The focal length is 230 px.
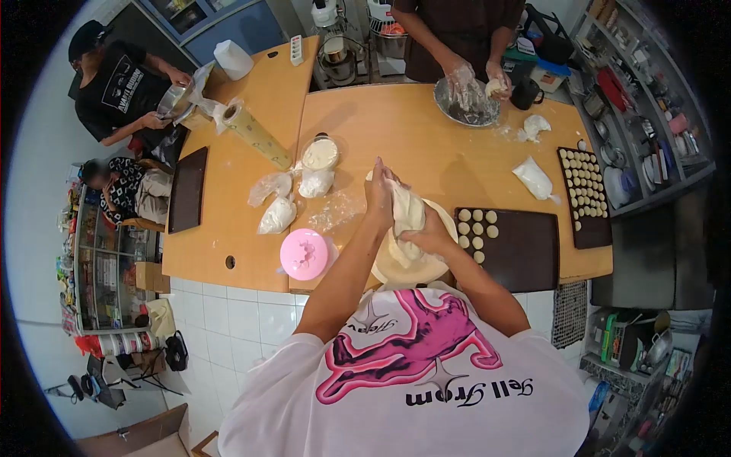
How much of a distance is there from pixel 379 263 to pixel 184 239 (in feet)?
2.453

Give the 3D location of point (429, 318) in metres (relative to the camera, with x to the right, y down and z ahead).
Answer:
(0.104, 0.144, 0.354)

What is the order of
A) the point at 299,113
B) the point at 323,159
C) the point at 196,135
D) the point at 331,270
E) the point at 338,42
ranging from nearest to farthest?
1. the point at 331,270
2. the point at 323,159
3. the point at 299,113
4. the point at 196,135
5. the point at 338,42

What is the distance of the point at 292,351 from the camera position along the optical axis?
273mm

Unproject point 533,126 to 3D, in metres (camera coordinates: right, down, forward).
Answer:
(0.571, -0.355, 0.589)

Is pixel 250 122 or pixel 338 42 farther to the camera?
pixel 338 42

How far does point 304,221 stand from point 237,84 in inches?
32.68

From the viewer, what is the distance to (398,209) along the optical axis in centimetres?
39.4

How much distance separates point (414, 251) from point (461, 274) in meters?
0.095

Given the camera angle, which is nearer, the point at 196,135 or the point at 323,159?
the point at 323,159

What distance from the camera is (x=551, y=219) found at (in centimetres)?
55.6

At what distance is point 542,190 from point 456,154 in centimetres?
30.2

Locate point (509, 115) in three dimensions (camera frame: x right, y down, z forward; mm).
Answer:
(517, -414, 654)

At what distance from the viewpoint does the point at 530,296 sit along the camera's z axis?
1.158 meters

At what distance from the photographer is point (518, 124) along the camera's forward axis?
645 millimetres

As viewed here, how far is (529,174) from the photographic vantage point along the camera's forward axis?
0.578 meters

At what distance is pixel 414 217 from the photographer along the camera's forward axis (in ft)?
1.312

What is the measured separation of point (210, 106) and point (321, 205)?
746 mm

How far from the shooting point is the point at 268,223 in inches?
25.68

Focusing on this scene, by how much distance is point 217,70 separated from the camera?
31.33 inches

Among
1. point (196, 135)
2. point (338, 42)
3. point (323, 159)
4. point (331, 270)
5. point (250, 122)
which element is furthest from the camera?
point (338, 42)

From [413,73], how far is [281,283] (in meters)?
0.863
